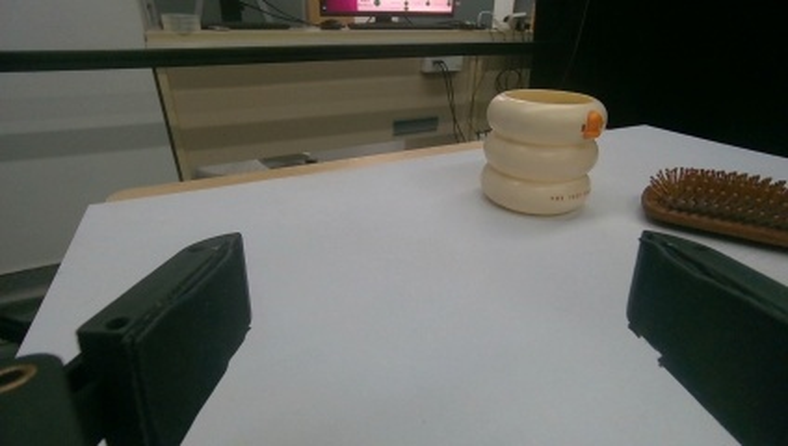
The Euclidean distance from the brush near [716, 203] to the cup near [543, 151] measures 0.16 meters.
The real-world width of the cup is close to 0.10 meters.
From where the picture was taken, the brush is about 0.34 meters away.
